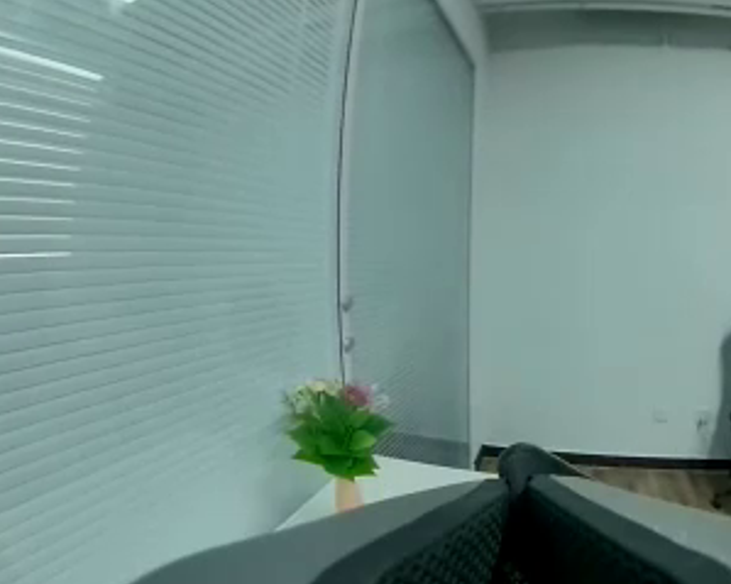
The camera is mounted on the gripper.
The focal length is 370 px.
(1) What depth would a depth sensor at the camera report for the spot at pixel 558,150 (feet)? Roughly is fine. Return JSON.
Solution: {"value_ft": 6}
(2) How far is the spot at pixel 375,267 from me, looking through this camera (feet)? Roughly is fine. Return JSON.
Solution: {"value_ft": 4}
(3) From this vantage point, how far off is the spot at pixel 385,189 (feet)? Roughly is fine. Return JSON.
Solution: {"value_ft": 4}
